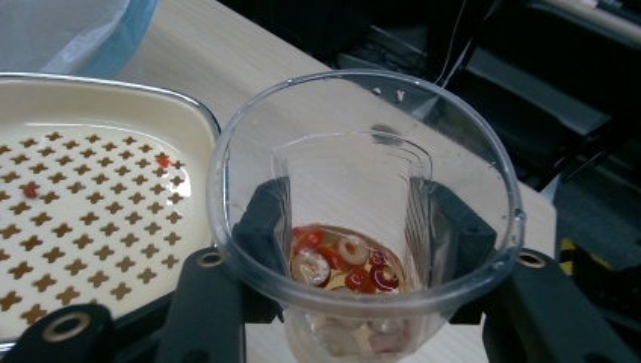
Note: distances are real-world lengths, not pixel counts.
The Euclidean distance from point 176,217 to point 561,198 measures 77.4 inches.
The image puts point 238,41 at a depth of 20.8 inches.
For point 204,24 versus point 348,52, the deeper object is point 348,52.
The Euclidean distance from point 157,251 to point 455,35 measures 84.2 inches.
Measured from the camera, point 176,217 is 6.6 inches away.
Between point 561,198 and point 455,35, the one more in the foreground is point 561,198.
